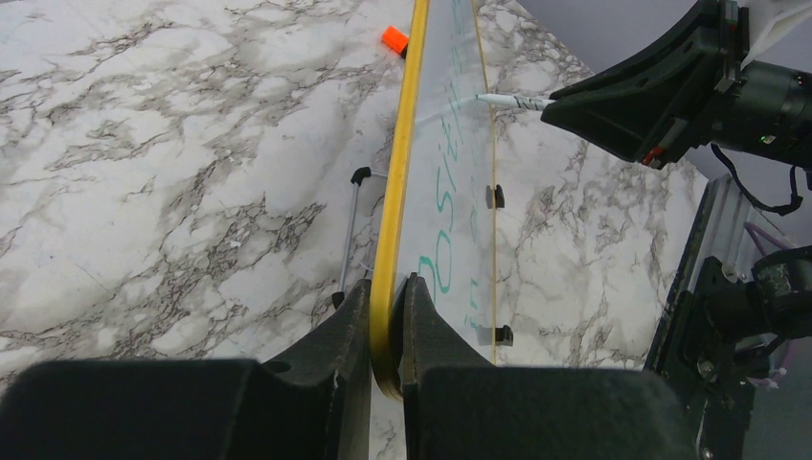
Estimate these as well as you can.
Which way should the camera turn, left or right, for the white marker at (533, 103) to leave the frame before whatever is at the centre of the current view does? Left.
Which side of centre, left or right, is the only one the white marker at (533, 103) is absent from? Left.
